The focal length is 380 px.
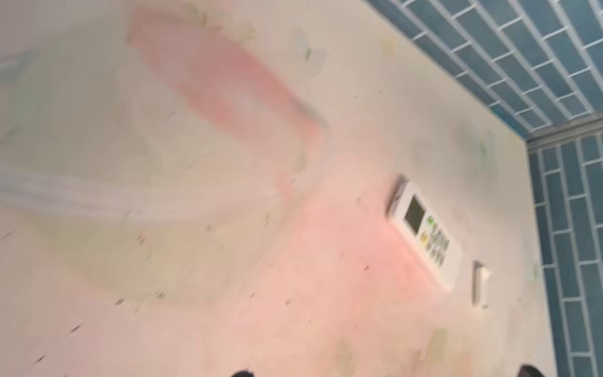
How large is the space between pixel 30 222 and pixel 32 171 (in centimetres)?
2.6

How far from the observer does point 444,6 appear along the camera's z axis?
0.49 meters

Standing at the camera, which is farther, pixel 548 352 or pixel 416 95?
pixel 548 352

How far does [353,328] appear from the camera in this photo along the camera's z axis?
353 millimetres

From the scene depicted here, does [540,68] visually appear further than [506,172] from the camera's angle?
No

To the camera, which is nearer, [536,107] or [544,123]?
[536,107]

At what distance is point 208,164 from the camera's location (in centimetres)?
30.0

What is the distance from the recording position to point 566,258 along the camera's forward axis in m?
0.69

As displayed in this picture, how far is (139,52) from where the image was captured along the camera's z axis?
11.28 inches

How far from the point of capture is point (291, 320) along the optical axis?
0.32 metres

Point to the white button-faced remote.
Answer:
(427, 230)

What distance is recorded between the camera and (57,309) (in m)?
0.24

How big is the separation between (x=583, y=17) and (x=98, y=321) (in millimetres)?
625

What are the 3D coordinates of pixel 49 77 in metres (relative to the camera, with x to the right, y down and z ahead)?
(-0.141, -0.061, 0.253)

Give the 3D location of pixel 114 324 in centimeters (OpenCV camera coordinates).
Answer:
(-10.1, 7.1, 24.9)

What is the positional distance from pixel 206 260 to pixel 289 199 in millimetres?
83

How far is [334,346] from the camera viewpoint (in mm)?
336

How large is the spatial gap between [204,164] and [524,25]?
487 millimetres
